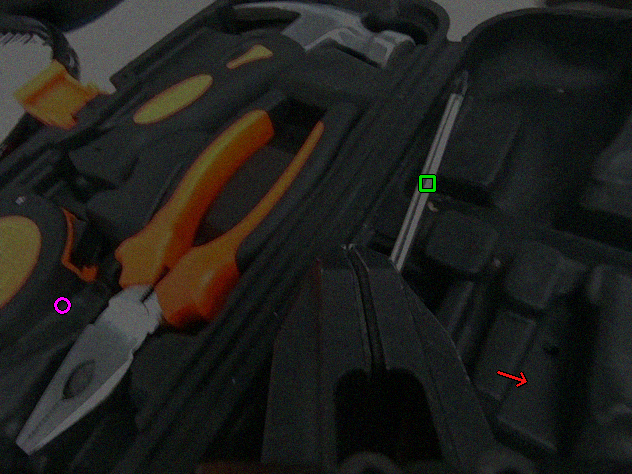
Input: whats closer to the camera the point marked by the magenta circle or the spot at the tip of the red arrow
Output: the spot at the tip of the red arrow
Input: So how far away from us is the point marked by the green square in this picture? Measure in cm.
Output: approx. 12.5 cm
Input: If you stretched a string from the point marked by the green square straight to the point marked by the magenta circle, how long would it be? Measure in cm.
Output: approx. 12.2 cm
